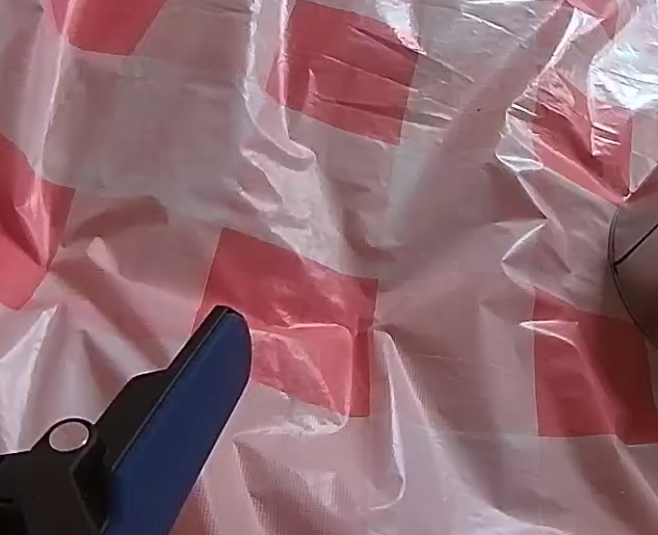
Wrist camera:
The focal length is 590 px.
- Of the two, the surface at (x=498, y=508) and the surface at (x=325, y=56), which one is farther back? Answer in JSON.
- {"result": "surface at (x=325, y=56)"}
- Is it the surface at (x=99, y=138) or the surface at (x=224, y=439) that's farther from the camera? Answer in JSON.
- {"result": "surface at (x=99, y=138)"}
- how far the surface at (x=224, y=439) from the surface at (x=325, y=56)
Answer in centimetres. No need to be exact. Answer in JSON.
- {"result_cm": 15}
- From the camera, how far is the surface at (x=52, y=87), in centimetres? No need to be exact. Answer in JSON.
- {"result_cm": 20}
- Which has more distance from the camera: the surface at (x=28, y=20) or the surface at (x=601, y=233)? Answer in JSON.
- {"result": "surface at (x=601, y=233)"}
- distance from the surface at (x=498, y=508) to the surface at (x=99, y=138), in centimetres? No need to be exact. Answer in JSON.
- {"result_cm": 17}
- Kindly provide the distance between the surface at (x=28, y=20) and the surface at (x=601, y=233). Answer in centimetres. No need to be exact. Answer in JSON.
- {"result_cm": 24}
